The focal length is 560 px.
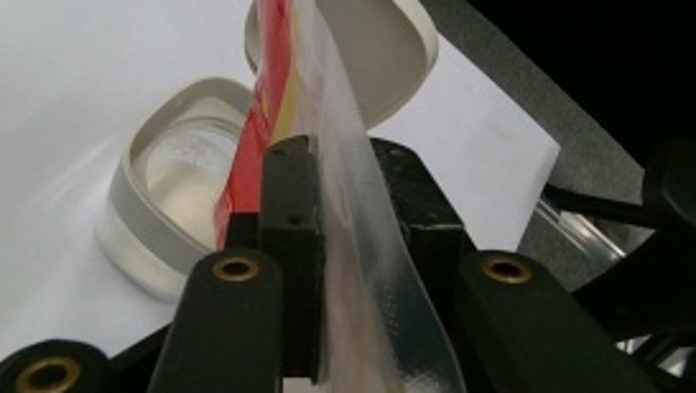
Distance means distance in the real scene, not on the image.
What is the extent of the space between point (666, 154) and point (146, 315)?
0.366m

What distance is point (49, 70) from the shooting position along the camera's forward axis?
0.989 feet

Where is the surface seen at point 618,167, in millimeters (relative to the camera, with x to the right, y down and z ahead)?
(689, -78, 1513)

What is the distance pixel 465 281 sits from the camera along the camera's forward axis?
7.5 cm

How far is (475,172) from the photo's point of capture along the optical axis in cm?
43.4

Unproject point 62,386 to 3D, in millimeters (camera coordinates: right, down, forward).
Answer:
(-31, 21, 58)

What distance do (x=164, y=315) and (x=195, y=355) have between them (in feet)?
0.814

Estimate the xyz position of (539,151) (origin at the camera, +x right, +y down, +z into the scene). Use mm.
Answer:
(155, -37, 474)

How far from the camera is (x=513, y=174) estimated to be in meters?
0.452

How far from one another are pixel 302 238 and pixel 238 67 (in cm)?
30.4

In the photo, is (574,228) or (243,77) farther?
(574,228)

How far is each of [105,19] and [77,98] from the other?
60 mm

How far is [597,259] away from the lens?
1.408m

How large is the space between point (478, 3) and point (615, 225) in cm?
66.6

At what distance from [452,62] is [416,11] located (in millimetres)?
272

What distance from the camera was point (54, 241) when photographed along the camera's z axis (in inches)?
10.79

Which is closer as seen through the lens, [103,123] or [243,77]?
[103,123]

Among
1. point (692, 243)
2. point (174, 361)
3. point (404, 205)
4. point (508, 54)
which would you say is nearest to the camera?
point (174, 361)

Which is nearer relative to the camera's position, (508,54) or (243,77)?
(243,77)

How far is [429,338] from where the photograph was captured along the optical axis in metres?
0.072

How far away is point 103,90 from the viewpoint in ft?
1.030

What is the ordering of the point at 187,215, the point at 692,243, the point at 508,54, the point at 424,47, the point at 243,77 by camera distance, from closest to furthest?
the point at 424,47, the point at 187,215, the point at 243,77, the point at 692,243, the point at 508,54

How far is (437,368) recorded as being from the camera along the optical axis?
0.070 m
